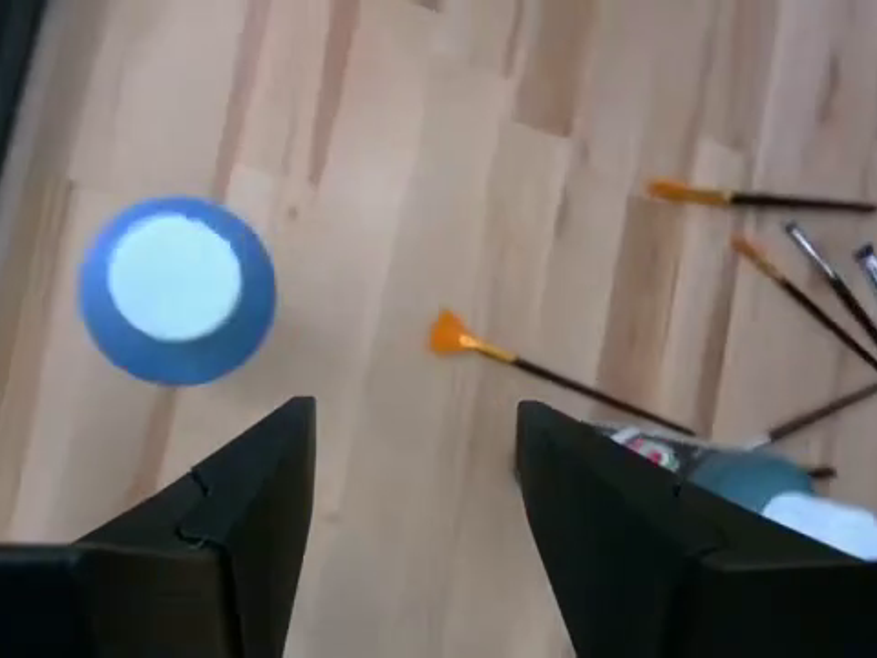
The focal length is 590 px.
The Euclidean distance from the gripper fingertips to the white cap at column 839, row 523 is 15.0 cm.
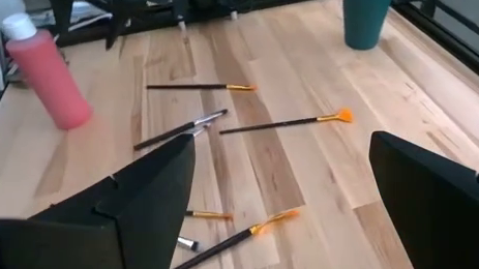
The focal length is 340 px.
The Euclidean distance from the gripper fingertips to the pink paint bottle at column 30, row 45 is 40.9 cm.
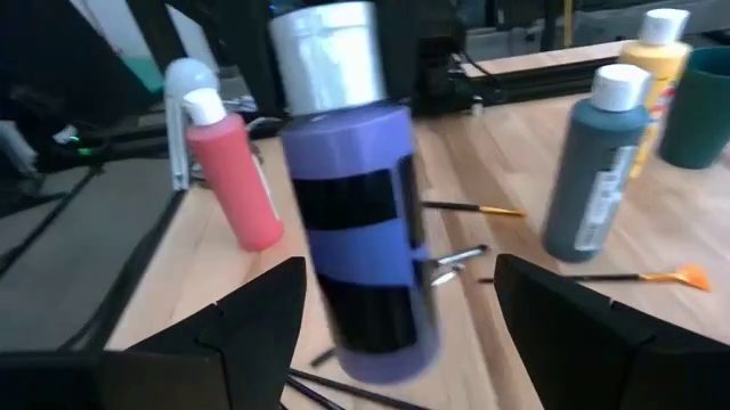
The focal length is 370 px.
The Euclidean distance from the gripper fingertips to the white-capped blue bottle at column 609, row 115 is 21.8 cm.
